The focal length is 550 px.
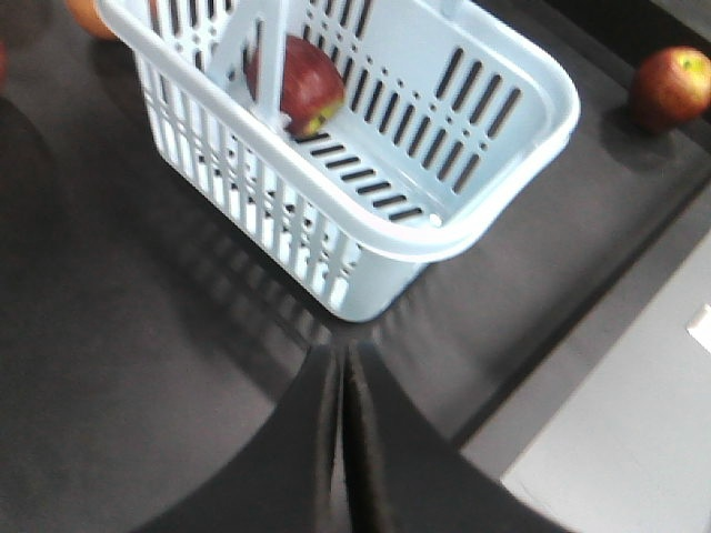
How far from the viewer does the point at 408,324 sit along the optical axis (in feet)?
1.317

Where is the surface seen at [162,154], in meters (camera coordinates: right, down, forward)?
(-0.132, -0.067, 0.409)

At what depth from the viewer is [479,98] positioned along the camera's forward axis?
1.270 feet

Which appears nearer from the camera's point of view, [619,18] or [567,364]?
[567,364]

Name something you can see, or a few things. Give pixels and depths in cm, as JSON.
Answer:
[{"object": "basket", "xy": [278, 221], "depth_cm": 34.2}]

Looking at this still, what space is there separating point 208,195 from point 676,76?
436 millimetres

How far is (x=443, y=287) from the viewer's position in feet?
1.395

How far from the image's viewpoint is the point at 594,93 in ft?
1.923

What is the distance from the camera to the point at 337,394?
95 mm

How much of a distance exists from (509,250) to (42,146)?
1.235ft

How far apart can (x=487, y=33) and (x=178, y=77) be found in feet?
0.652

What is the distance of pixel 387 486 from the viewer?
0.067m

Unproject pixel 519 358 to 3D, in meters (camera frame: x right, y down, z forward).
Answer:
(0.130, 0.083, 0.406)

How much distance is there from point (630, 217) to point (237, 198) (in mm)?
353

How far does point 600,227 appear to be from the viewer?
0.489 m

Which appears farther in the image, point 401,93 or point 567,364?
point 401,93

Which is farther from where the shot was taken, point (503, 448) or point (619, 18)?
point (619, 18)

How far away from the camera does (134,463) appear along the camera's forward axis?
312 millimetres
